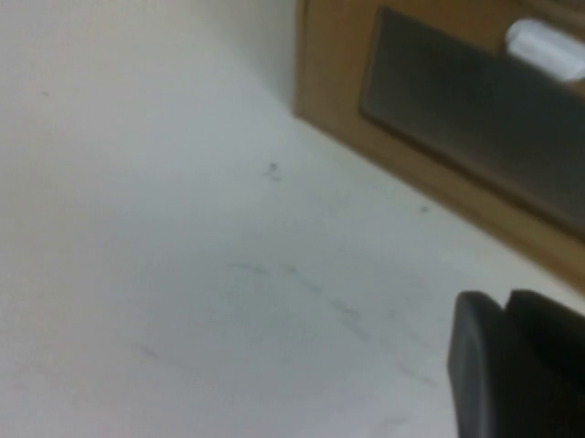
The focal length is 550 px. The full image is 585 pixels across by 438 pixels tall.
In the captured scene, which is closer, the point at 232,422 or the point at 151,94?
the point at 232,422

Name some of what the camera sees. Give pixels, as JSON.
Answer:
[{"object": "handle", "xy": [544, 45]}]

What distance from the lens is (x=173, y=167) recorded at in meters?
0.37

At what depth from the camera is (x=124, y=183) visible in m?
0.36

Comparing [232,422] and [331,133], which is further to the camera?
[331,133]

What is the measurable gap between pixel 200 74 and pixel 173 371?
0.804ft

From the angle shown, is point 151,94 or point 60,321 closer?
point 60,321

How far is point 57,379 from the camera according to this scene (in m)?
0.28

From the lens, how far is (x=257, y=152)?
0.38 metres

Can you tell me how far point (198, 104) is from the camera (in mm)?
414

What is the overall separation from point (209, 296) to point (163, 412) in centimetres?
6.8

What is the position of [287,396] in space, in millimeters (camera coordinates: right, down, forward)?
(1, 87, 280)

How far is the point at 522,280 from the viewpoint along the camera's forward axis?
0.32 meters

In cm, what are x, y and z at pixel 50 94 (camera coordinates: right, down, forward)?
(-17.7, -9.9, 42.0)

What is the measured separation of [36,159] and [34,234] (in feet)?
0.21

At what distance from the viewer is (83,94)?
1.377ft

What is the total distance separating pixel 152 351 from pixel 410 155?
0.19 m

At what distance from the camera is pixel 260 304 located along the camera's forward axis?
311mm
